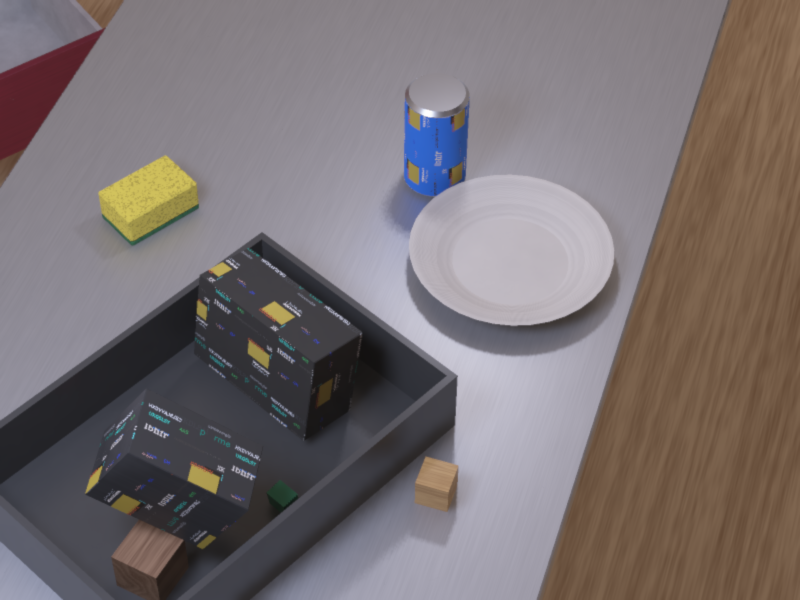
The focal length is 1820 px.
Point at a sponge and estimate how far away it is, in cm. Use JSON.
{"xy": [149, 200], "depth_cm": 186.0}
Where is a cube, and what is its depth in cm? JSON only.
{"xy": [149, 562], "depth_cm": 156.1}
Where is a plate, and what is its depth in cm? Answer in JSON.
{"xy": [511, 250], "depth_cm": 186.5}
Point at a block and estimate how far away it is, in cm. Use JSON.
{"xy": [281, 496], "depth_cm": 163.8}
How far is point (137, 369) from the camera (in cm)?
173.6
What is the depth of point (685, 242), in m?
2.733
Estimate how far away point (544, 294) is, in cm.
182.6
